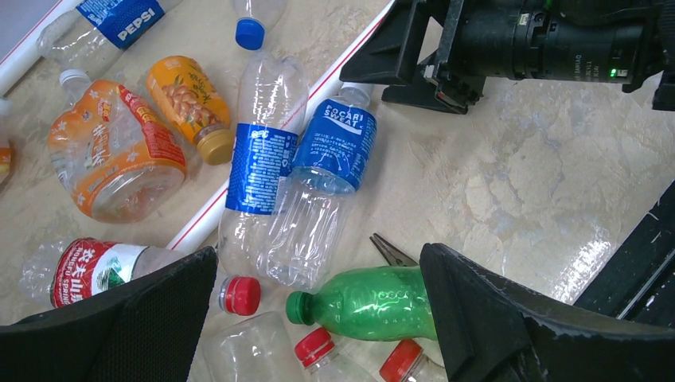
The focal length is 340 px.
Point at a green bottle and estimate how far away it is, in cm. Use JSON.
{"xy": [368, 305], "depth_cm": 27.3}
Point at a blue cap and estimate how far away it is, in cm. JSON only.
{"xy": [249, 35], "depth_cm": 36.9}
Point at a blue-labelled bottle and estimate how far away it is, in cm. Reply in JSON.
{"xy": [313, 207], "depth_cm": 30.2}
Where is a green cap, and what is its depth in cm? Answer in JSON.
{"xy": [298, 298], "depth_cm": 31.0}
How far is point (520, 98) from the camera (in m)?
0.337
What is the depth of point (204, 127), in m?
0.349
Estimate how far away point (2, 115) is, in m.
0.434
